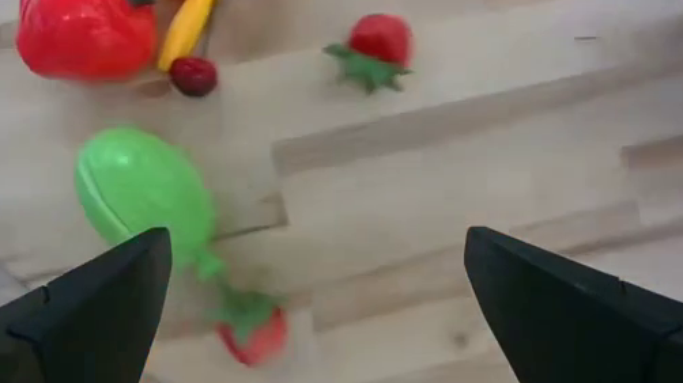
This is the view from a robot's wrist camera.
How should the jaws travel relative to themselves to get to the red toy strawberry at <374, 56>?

30 mm to the right, then 31 mm up, then 123 mm forward

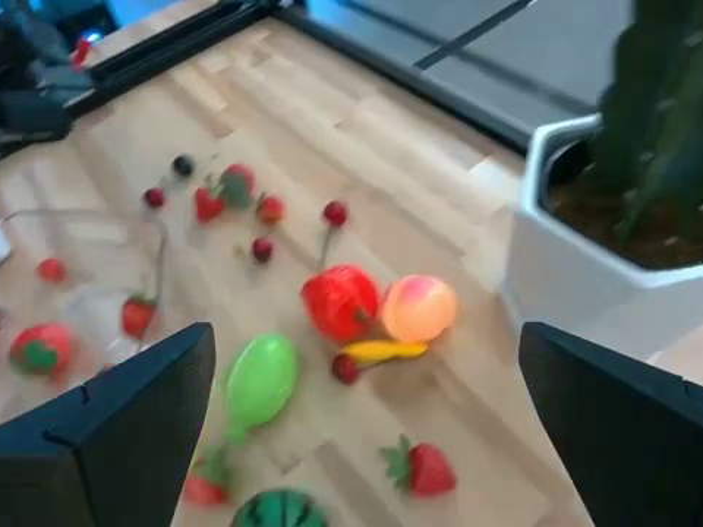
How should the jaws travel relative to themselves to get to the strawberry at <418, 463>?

42 mm to the right, then 177 mm down, then 147 mm forward

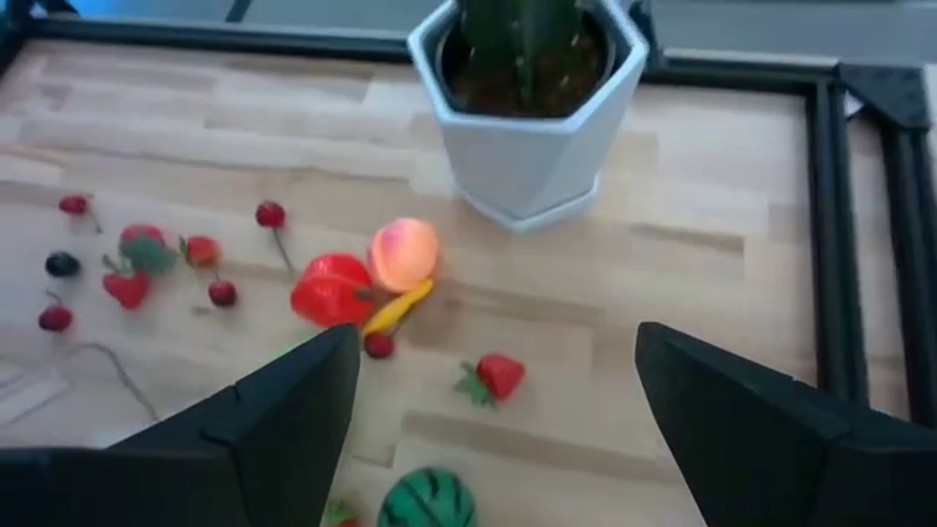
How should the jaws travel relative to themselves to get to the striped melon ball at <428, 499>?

33 mm to the left, then 178 mm down, then 119 mm forward

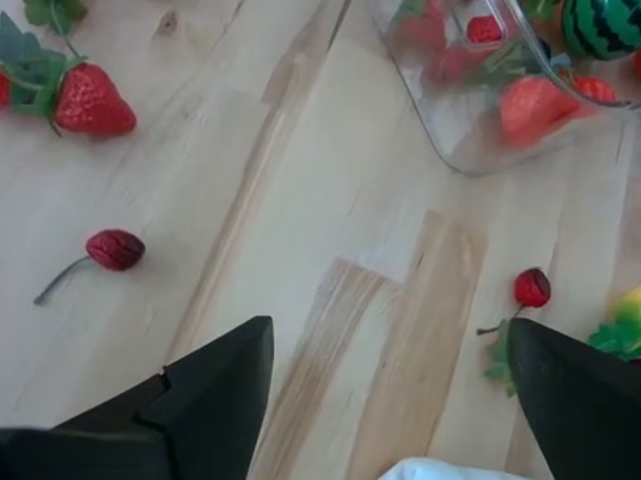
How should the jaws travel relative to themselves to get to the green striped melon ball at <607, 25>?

145 mm to the right, then 94 mm up, then 210 mm forward

